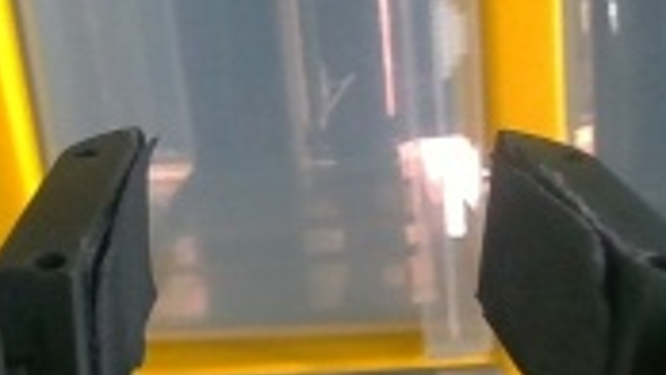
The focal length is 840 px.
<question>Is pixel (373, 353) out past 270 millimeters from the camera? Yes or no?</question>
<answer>no</answer>
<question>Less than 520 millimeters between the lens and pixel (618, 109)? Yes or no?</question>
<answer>yes</answer>
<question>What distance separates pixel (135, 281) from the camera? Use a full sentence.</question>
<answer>Relative to the camera, pixel (135, 281) sits at a depth of 94 millimeters.</answer>
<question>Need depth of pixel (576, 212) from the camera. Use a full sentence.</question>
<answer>Pixel (576, 212) appears at a camera distance of 90 millimeters.</answer>
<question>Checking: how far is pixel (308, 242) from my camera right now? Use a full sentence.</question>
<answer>The distance from the camera to pixel (308, 242) comes out to 161 millimeters.</answer>
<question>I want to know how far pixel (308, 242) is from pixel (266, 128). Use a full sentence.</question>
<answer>Measured in 3D, the distance from pixel (308, 242) to pixel (266, 128) is 24 millimeters.</answer>
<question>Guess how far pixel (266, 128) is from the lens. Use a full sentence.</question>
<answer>The camera sees pixel (266, 128) at a depth of 156 millimeters.</answer>
